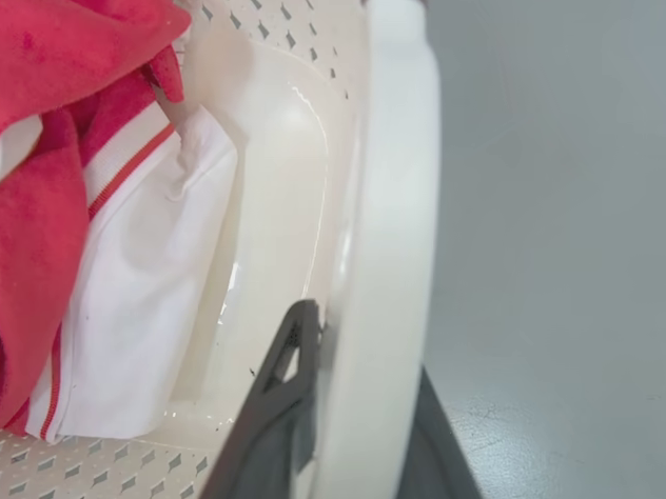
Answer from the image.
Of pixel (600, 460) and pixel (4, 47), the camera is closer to pixel (4, 47).
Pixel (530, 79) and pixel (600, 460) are 16.3 centimetres apart.
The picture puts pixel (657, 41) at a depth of 20.1 centimetres.
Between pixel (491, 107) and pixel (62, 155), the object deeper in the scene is pixel (491, 107).
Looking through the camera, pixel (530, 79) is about 20.9 centimetres away.
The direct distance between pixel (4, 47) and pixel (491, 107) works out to 17.3 centimetres.
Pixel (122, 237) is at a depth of 17.8 centimetres.
